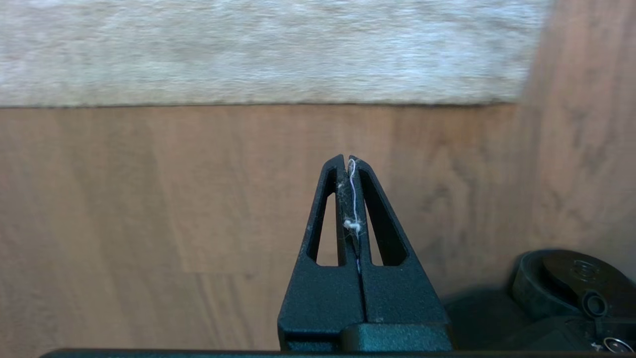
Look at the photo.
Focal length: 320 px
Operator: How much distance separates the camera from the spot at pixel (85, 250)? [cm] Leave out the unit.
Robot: 55.0
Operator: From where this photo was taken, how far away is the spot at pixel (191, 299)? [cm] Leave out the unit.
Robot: 58.0
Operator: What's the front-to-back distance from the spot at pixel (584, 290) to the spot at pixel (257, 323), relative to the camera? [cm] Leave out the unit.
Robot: 18.0
